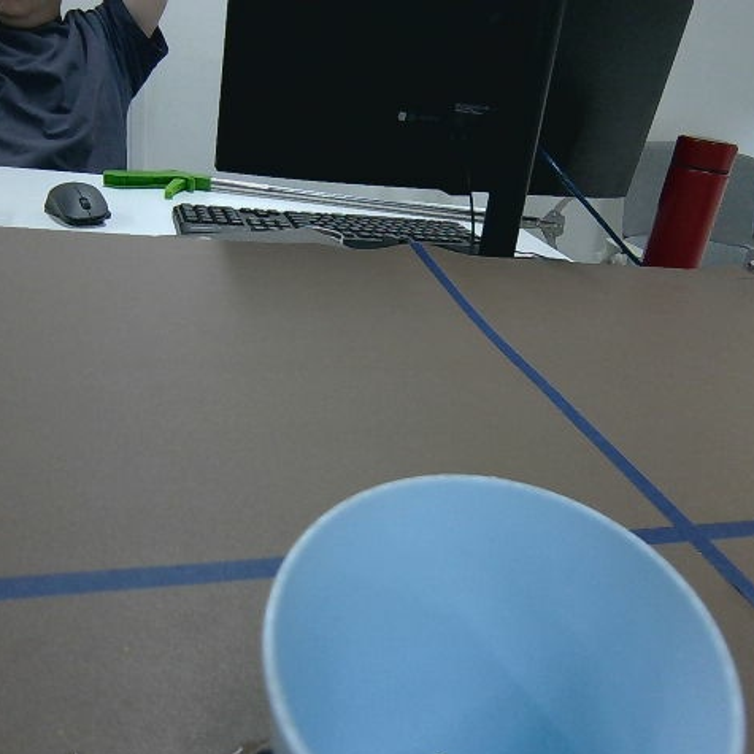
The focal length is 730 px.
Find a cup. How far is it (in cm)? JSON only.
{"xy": [500, 621], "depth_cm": 17.6}
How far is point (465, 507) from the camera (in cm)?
17.0
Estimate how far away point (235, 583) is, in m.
0.245
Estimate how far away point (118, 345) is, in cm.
39.6
